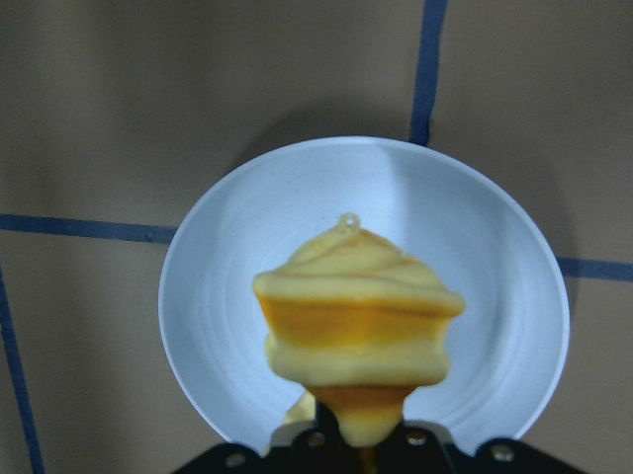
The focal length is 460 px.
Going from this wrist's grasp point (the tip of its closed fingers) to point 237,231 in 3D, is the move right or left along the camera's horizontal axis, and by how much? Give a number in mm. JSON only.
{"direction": "left", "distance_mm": 53}

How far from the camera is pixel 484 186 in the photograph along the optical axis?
196 millimetres

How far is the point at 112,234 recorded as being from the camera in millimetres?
258

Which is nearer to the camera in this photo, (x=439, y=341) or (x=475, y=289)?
(x=439, y=341)

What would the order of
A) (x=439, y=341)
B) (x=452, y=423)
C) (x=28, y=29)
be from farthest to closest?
(x=452, y=423) > (x=28, y=29) > (x=439, y=341)

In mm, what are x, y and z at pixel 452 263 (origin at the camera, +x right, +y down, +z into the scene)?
(69, 13, 236)

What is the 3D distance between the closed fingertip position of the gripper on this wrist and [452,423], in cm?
12.8

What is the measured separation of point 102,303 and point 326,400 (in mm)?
203

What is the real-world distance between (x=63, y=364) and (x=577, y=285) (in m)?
0.307

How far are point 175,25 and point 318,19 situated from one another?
2.69 inches

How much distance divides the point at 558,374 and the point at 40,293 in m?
0.291

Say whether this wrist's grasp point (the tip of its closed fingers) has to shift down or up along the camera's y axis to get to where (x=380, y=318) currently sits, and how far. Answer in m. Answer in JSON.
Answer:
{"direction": "up", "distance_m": 0.037}

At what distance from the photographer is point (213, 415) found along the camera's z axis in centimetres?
25.9

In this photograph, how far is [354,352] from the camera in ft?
0.388

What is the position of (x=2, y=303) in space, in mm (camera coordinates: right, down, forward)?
(-197, 42, 285)

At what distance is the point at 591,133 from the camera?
0.685ft

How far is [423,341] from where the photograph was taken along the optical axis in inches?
4.82

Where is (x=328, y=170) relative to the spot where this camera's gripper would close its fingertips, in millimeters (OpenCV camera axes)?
(-7, -89, 56)

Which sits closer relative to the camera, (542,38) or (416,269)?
(416,269)

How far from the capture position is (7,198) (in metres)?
0.260

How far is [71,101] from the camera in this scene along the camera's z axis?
236 mm

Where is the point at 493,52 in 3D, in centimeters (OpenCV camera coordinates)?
(7.7, -8.2, 20.3)

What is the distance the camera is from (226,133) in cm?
23.1

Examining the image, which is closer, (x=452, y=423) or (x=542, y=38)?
(x=542, y=38)

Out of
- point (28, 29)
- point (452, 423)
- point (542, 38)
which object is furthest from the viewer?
point (452, 423)

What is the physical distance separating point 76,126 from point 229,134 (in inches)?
3.25

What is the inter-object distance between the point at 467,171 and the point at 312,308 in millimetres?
110
